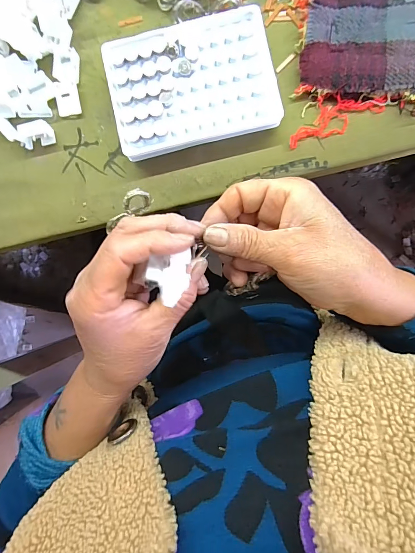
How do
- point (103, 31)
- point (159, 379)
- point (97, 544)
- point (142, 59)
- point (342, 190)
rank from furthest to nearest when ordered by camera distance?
point (342, 190) > point (159, 379) > point (103, 31) > point (142, 59) > point (97, 544)

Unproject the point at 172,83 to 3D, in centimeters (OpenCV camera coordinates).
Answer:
(-2.7, -15.4, 25.4)

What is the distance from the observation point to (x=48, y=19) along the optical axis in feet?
0.887

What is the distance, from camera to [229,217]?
8.73 inches

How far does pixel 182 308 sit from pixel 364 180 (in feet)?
3.248

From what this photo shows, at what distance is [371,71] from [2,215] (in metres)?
0.328

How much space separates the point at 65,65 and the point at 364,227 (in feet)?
3.049

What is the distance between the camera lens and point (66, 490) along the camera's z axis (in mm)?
224

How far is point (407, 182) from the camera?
96.8 centimetres

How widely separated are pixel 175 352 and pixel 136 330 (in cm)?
16.3

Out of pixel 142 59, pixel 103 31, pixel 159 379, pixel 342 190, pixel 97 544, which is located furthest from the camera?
pixel 342 190

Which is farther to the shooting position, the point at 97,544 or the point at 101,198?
the point at 101,198

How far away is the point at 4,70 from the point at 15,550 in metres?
0.344

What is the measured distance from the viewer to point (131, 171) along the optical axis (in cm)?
28.0

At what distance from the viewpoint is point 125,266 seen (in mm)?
185

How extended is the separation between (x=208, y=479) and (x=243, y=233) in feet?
0.504

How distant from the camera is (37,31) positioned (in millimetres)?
268

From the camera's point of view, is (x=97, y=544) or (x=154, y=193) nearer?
(x=97, y=544)

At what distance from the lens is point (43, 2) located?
269mm

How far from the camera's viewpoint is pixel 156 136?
25.5 centimetres

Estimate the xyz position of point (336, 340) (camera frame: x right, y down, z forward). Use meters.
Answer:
(0.090, 0.045, 0.228)

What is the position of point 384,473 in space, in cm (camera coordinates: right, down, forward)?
(8.8, 9.8, 16.3)

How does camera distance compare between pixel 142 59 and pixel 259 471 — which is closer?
pixel 259 471
